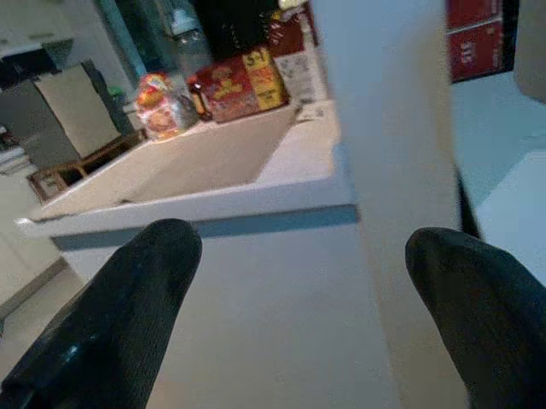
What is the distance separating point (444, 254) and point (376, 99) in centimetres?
22.6

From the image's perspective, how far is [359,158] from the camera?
1.053ft

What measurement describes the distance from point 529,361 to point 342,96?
26.3 cm

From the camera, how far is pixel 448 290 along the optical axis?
8.3 cm

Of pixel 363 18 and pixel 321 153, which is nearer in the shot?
pixel 363 18

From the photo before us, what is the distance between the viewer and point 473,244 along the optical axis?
0.080 metres

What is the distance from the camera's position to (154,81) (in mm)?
784

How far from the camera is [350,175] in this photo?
1.097 feet

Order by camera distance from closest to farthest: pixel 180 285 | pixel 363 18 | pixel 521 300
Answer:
pixel 521 300 → pixel 180 285 → pixel 363 18

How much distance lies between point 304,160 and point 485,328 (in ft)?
1.081

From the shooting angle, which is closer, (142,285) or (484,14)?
(142,285)

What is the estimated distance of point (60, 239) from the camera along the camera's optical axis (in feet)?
1.911

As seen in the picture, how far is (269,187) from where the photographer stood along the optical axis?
0.374 metres

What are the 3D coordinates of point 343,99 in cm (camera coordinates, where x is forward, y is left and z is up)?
(29.3, -5.7, 9.1)

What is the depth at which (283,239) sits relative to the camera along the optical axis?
1.364 feet

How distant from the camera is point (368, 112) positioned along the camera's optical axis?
292mm

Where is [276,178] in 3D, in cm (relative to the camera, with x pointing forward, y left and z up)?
(37.3, -0.1, 2.9)

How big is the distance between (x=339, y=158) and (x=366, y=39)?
107 millimetres

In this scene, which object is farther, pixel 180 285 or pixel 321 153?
pixel 321 153

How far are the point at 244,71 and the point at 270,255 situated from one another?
39.0 cm

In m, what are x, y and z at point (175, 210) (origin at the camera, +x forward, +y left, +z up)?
(0.440, 0.128, -0.005)

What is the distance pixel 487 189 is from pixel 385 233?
12.1 cm

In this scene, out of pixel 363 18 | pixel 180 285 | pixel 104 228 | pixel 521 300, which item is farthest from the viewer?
pixel 104 228
